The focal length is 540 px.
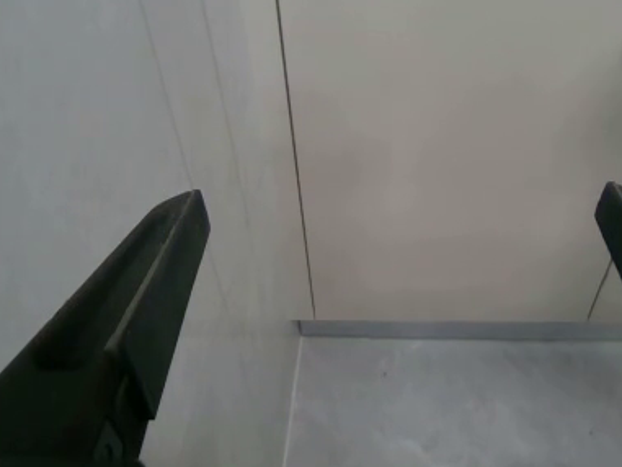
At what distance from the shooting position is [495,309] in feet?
2.35

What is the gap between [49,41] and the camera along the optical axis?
19.8 centimetres

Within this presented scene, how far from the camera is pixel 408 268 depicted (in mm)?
671

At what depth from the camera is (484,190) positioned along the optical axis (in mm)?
581

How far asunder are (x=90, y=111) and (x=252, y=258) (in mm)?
295

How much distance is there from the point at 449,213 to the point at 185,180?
1.203 feet

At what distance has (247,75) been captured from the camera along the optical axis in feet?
1.55

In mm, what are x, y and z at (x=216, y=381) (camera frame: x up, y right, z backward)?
(-114, -71, -420)

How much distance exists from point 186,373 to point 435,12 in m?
0.36

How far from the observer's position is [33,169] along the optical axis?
0.638ft

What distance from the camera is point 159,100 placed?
0.29 m

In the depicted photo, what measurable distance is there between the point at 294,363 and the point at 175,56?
58.0 centimetres

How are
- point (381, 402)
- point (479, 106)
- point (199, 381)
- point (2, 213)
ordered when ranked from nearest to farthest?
point (2, 213)
point (199, 381)
point (479, 106)
point (381, 402)

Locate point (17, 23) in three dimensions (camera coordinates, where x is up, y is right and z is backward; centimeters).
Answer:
(6.9, -9.5, -18.1)

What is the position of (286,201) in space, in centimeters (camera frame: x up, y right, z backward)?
(3.7, -2.5, -61.0)

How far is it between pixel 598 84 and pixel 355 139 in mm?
247

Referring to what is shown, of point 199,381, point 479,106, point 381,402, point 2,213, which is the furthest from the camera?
point 381,402

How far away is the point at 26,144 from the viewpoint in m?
0.19

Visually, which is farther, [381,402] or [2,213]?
[381,402]

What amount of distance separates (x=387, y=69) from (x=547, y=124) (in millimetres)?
178

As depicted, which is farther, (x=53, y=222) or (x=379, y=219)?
(x=379, y=219)

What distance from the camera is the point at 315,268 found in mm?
679
